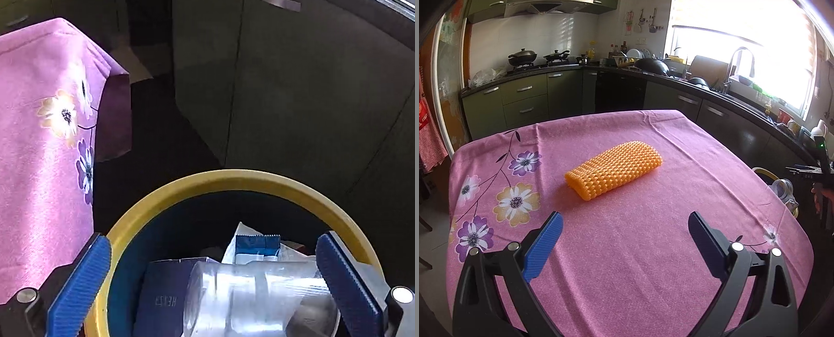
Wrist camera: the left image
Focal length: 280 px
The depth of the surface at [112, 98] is 51 cm.
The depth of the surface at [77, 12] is 141 cm.
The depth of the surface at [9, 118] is 22 cm.
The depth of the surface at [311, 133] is 54 cm.
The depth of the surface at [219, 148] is 99 cm.
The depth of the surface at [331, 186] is 54 cm.
